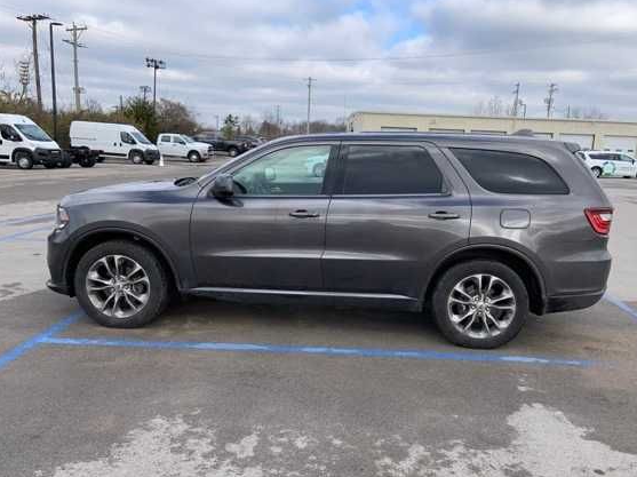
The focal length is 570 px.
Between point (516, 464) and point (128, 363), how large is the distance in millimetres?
2859

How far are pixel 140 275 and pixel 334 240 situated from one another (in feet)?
5.80

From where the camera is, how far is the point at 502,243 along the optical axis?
4.55 meters

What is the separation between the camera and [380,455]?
3158mm

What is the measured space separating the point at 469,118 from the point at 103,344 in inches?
2157

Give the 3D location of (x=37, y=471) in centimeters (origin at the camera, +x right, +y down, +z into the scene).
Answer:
(-146, 121, 295)

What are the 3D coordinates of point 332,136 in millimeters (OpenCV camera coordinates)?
(119, -875, 4929)

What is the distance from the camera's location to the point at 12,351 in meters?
4.56

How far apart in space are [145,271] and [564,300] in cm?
353

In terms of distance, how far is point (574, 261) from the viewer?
4.56 meters

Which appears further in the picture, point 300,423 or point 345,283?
point 345,283

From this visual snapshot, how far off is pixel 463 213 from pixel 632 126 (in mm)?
59320

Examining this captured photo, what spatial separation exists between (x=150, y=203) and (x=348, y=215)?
1706 millimetres

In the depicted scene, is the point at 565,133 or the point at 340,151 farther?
the point at 565,133

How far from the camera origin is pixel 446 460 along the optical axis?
313cm

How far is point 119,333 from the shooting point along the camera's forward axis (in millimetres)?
5023

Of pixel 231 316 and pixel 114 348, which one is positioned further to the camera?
pixel 231 316

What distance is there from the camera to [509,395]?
3.96 m

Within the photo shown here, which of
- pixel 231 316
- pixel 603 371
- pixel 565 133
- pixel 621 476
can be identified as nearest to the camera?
pixel 621 476

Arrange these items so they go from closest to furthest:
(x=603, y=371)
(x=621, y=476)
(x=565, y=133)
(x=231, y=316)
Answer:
(x=621, y=476), (x=603, y=371), (x=231, y=316), (x=565, y=133)

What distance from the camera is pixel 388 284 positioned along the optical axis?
4.70 m

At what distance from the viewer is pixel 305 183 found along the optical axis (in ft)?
15.9

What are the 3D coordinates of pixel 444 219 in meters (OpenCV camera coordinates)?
(1.01, -0.16, 4.57)
